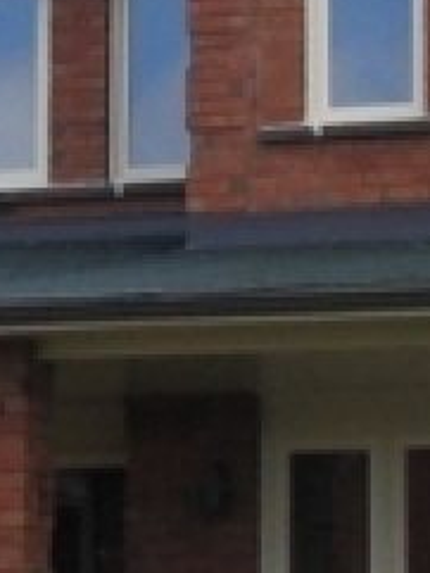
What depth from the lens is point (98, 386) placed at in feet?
68.8

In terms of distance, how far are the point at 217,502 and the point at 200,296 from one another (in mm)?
3194

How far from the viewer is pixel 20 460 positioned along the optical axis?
727 inches

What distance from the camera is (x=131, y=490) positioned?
2103 cm

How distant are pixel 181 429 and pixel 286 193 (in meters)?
1.59

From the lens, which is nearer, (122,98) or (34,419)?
(34,419)

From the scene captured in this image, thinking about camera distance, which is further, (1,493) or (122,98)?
(122,98)

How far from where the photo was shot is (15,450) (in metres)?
18.5

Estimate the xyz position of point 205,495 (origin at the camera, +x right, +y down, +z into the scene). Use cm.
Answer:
(-5, 116, 2070)

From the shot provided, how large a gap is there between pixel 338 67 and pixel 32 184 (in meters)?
2.59

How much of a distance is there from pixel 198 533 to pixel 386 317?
357 cm

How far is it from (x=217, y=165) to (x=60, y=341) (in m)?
2.22

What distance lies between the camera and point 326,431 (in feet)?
67.4

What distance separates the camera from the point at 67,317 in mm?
17962

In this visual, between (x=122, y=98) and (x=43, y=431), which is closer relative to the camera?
(x=43, y=431)

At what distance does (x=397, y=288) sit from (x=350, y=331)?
0.86 m

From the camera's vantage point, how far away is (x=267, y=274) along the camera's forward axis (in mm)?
18489

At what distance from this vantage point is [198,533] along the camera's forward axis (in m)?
20.8

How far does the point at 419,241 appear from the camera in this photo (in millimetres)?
19507

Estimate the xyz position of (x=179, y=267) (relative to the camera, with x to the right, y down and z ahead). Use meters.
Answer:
(-0.18, -0.10, 19.19)

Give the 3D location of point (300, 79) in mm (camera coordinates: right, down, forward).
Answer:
(464, -1123, 20257)
